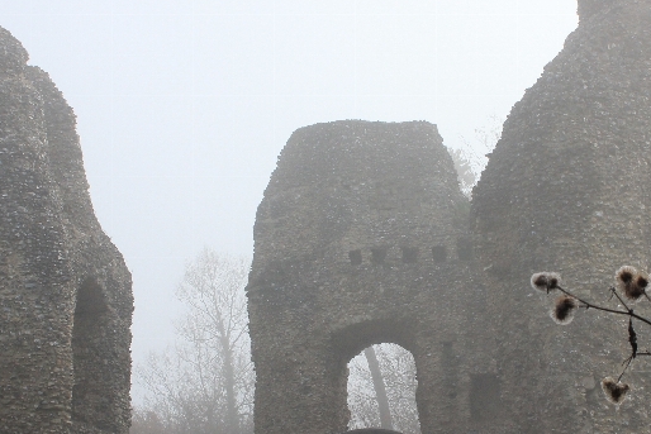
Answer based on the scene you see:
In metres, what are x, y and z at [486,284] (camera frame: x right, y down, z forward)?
(3.18, 1.32, 18.53)

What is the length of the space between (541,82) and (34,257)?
9828 mm

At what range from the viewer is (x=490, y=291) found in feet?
60.2

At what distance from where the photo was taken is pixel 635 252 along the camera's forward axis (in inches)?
634

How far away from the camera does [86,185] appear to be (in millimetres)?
20181

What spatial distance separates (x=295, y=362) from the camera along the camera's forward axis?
20675 mm

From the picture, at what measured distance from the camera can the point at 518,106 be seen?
1863 centimetres

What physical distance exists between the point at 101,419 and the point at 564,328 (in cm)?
891

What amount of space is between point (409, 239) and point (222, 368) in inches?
1023

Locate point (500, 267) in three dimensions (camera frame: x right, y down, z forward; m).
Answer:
(3.41, 0.98, 18.26)

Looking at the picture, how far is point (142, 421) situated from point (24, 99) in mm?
29345

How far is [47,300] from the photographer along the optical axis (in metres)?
16.4

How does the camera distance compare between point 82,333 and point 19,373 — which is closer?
point 19,373

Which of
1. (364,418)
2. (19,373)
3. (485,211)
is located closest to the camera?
(19,373)

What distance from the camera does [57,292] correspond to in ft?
54.3

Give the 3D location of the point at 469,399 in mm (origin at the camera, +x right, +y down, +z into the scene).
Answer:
(2946, 3740, 19195)

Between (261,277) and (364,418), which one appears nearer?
(261,277)

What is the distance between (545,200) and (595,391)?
12.2 ft

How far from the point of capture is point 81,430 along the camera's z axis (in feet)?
58.8

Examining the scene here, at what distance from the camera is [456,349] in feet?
64.7

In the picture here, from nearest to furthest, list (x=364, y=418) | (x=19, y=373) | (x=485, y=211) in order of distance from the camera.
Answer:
(x=19, y=373) → (x=485, y=211) → (x=364, y=418)

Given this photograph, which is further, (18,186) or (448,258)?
(448,258)

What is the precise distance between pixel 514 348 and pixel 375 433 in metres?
7.01
